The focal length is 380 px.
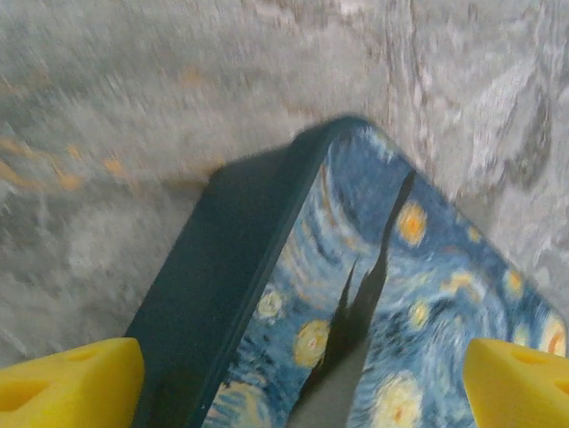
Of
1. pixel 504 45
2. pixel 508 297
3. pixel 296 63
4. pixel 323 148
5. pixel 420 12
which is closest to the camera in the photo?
pixel 323 148

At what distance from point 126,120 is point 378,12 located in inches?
6.35

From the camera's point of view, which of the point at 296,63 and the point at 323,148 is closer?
the point at 323,148

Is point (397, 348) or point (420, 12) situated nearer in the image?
point (397, 348)

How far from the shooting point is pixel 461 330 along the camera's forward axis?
125mm

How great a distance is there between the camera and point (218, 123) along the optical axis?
16.0 cm

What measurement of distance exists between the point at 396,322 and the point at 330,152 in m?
0.052

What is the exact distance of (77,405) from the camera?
69 millimetres

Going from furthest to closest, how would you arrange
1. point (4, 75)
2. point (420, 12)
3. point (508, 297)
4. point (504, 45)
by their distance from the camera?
1. point (504, 45)
2. point (420, 12)
3. point (508, 297)
4. point (4, 75)

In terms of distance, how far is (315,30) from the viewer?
0.191m

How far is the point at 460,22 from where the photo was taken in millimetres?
269

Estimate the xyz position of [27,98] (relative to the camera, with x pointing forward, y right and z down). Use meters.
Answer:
(0.123, -0.083, -0.037)

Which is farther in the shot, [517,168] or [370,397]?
[517,168]

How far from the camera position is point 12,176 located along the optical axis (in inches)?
4.75

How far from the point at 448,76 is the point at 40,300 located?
264 millimetres

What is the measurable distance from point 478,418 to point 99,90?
0.498 ft

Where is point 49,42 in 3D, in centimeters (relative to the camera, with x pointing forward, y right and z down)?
(12.7, -7.8, -5.7)

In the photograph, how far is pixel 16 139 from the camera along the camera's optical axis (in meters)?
0.121

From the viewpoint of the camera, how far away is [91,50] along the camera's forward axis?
0.134m

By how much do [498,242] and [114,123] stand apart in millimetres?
280

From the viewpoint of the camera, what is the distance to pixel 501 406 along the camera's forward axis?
75 mm

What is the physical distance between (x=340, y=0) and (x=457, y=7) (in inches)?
4.72

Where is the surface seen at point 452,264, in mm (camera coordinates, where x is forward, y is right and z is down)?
(122, 55, 17)
